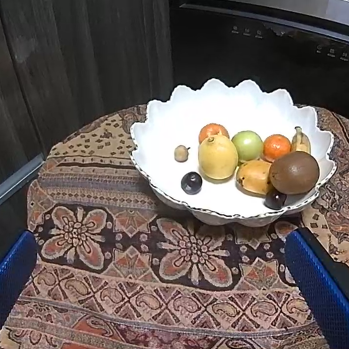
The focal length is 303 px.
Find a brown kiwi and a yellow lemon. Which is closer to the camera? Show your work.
Brown kiwi: at (293, 172), depth ~ 33.0 cm
Yellow lemon: at (217, 157), depth ~ 38.6 cm
Depths: 33.0 < 38.6
Closer to the camera: brown kiwi
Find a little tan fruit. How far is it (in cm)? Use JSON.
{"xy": [180, 153], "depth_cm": 44.2}
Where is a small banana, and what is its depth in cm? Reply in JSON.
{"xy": [301, 142], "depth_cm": 40.1}
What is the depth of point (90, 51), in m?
0.590
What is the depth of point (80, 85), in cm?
60.1
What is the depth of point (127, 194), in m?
0.416
